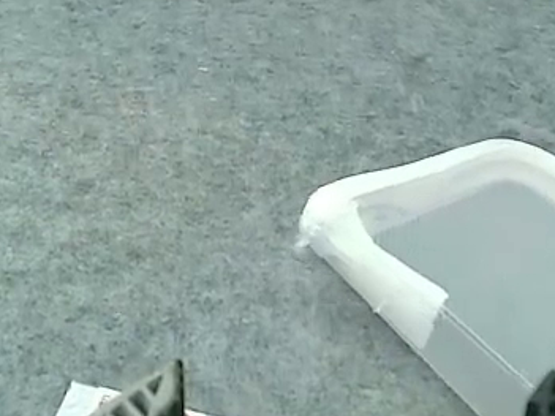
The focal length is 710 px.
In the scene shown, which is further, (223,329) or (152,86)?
(152,86)

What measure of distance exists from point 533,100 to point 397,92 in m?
0.071

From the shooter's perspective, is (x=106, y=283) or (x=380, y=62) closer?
(x=106, y=283)

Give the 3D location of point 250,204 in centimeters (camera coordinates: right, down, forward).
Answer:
(-1.0, -0.1, 27.5)

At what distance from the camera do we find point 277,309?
236mm

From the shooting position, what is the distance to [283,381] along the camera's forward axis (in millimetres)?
216

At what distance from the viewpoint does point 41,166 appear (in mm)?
274

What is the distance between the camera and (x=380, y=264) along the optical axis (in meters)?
0.233

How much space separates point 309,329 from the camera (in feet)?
0.759

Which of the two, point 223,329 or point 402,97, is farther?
point 402,97

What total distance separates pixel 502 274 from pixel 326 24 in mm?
173

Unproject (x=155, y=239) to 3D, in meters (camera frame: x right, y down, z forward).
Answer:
(-0.043, 0.011, 0.254)

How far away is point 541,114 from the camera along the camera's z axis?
35.9 cm

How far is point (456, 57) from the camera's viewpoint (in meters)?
0.377

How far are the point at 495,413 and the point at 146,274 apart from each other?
0.400 ft

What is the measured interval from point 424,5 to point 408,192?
0.164 m

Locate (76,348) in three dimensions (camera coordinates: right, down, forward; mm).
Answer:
(-63, 44, 218)

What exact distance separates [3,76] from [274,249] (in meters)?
0.146

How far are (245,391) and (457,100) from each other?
20.3 centimetres

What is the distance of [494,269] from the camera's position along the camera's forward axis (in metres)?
0.265

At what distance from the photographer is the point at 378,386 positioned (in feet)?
0.720
